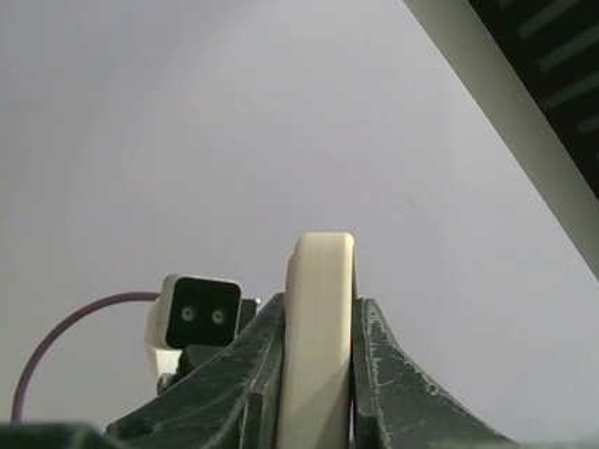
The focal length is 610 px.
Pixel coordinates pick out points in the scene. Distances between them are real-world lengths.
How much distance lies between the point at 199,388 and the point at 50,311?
761 millimetres

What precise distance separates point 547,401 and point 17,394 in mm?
708

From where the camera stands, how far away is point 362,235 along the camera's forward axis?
33.84 inches

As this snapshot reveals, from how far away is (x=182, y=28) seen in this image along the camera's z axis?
2.838 feet

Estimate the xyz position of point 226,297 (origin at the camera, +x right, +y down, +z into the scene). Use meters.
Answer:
(-0.041, 0.042, 0.361)

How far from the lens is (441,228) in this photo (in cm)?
87.9

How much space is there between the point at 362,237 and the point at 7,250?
1.499ft

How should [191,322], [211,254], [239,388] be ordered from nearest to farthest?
1. [239,388]
2. [191,322]
3. [211,254]

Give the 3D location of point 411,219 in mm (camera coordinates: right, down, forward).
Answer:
(165, -7, 874)

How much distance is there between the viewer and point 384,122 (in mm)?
889

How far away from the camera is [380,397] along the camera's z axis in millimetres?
84

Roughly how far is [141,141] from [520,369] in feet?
2.048

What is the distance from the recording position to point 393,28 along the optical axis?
0.914 meters

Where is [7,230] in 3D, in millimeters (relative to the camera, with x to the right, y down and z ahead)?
(-363, 7, 794)

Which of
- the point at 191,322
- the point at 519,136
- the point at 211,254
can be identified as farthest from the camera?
the point at 519,136

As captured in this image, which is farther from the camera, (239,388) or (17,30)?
(17,30)

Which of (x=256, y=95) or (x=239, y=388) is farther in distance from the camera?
(x=256, y=95)

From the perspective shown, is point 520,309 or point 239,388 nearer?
point 239,388

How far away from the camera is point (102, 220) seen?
812 millimetres

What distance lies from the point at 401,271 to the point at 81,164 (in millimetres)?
456

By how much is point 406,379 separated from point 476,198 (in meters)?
0.842

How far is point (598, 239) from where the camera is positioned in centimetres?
276.8

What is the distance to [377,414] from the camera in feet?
0.257
